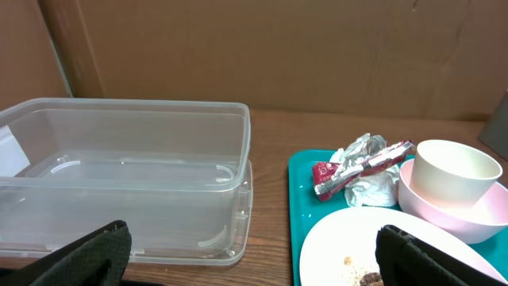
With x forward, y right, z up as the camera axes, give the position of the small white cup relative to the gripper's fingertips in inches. 6.8, 7.8, -0.3
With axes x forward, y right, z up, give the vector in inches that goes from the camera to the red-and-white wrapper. 13.0, 3.9, -1.6
